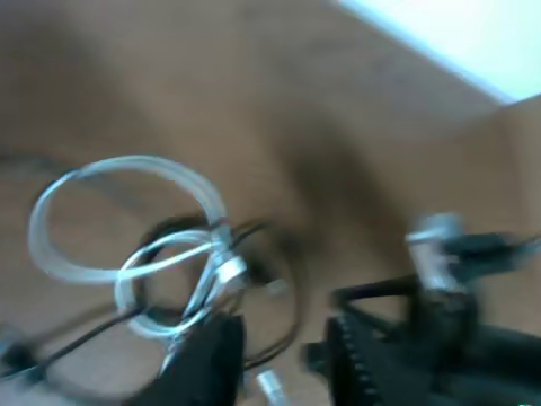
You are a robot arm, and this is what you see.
Estimate the true distance between the spot at pixel (34, 236) and the spot at pixel (282, 237). (Unit: millimetres)
Answer: 215 mm
Of the spot at pixel (282, 237) and the spot at pixel (129, 334), which one is farther from the camera?
Answer: the spot at pixel (282, 237)
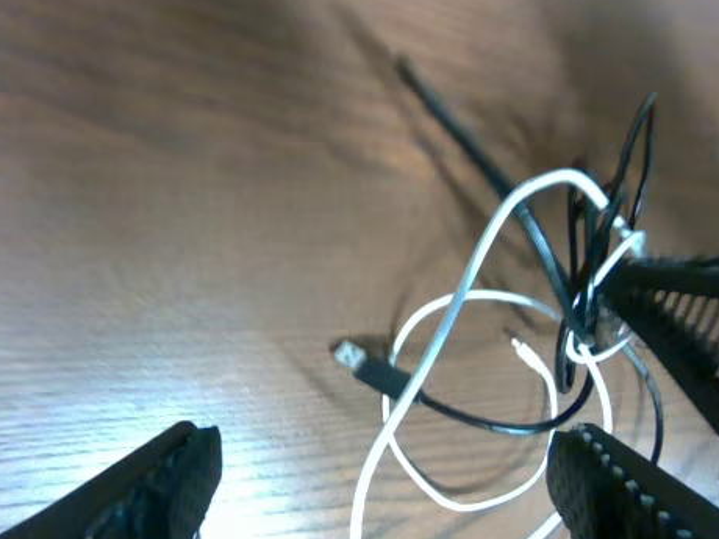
Estimate the true distance between the spot at pixel (46, 116) and the spot at pixel (119, 467). (Unit: millimetres)
Answer: 173 mm
Of the spot at pixel (507, 188) and the spot at pixel (46, 116), which one is farther from the camera?
Answer: the spot at pixel (507, 188)
